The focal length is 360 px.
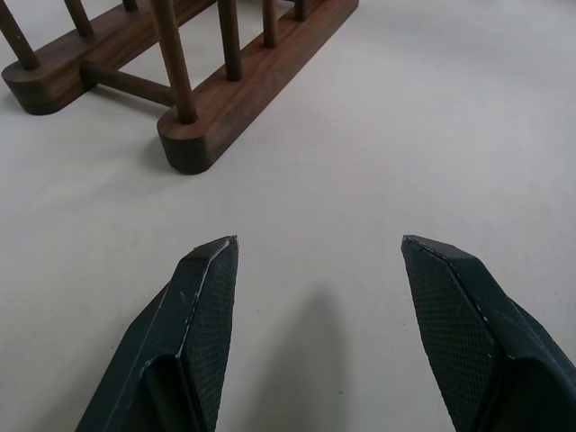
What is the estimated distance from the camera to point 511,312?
0.211ft

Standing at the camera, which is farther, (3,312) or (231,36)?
(231,36)

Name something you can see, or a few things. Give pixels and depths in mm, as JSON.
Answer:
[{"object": "wooden dish rack", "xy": [216, 91], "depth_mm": 171}]

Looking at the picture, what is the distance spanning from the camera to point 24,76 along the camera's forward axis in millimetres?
174

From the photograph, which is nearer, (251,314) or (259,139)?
(251,314)

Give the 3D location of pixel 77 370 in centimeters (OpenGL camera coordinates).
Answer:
(-6.5, -4.7, -10.7)

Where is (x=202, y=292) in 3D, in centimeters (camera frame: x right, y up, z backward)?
(-1.7, -1.5, -7.2)

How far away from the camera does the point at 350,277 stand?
129 mm

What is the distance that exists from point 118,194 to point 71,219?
2.0cm

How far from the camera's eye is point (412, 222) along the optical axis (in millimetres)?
145

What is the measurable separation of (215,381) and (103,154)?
0.131 meters

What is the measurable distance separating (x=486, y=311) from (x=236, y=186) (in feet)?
0.371

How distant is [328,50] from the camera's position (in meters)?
0.231

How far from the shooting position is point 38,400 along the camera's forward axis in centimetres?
10.2

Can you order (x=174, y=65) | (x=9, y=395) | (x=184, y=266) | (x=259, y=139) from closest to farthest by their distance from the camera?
1. (x=184, y=266)
2. (x=9, y=395)
3. (x=174, y=65)
4. (x=259, y=139)

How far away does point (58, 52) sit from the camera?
0.614 ft

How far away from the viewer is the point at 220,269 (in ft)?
0.304

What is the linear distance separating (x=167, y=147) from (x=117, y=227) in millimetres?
41
